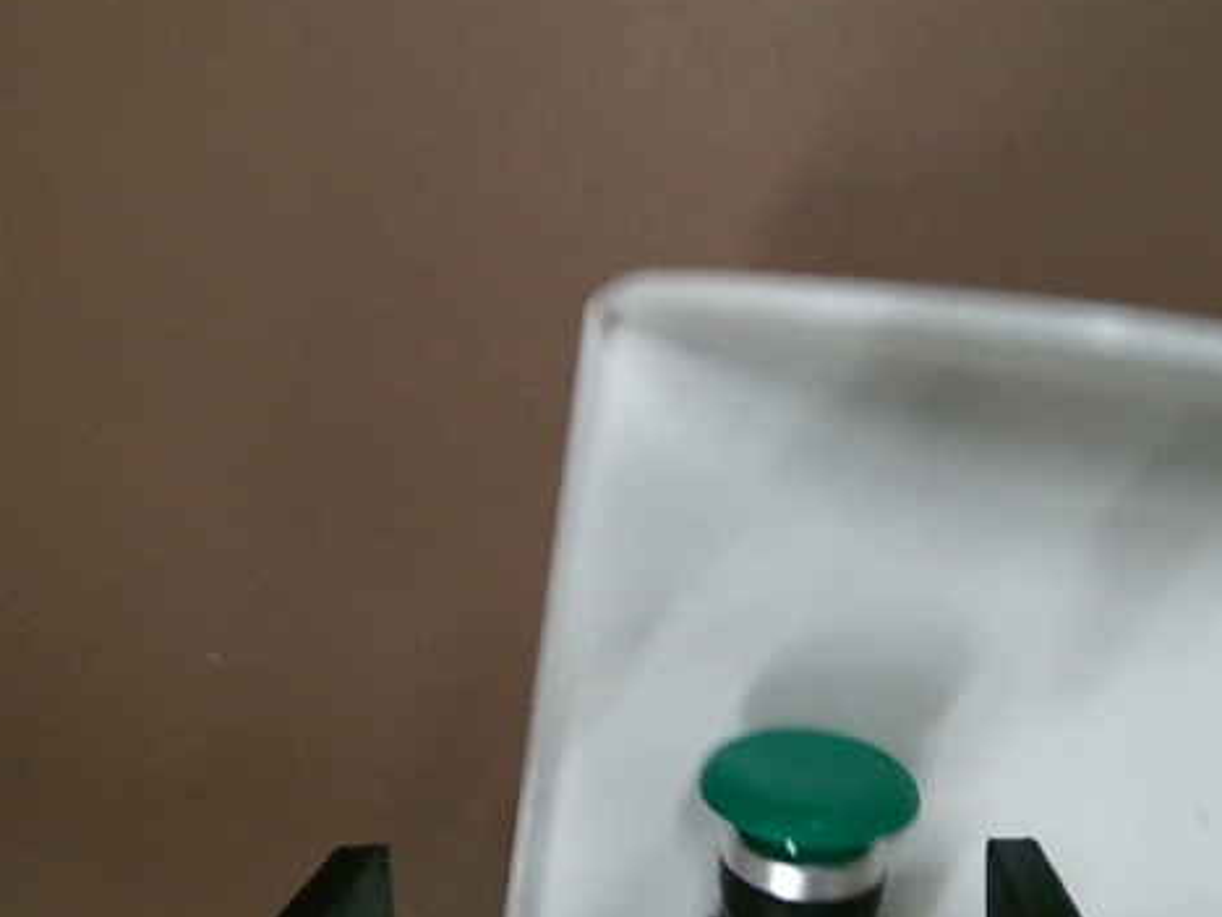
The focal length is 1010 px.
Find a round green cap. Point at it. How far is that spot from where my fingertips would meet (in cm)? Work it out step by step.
Where the fingertips would meet: pixel (689, 858), depth ≈ 16.4 cm
Round green cap: pixel (810, 798), depth ≈ 22.4 cm
Forward = object depth - fingertip depth = 22.4 - 16.4 = 6.0 cm
Right of the fingertips ≈ 2.3 cm
Down from the fingertips ≈ 0.8 cm
Distance = √(forward² + right² + down²) = √(6.0² + 2.3² + 0.8²) = 6.5 cm
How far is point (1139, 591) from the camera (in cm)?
26.5
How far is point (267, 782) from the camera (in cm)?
27.2
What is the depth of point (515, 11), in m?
0.26
